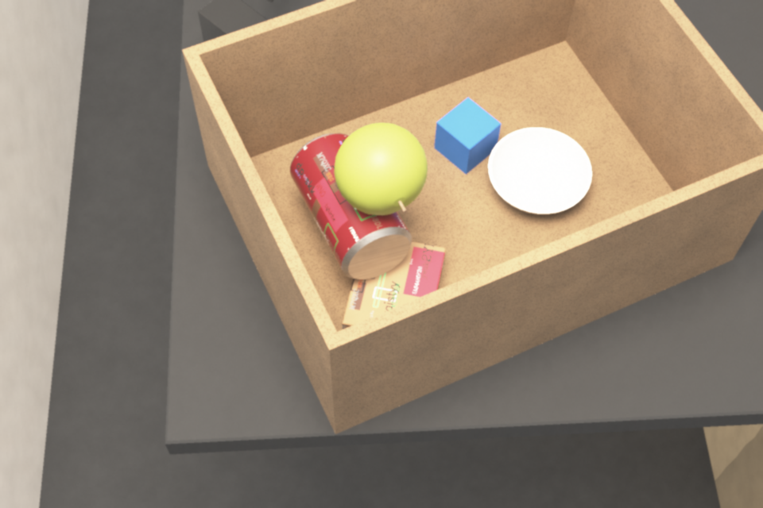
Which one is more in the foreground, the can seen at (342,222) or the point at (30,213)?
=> the can seen at (342,222)
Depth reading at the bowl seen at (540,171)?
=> around 1.045 m
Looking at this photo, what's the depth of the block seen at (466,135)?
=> around 1.017 m
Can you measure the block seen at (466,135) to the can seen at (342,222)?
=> around 0.171 m
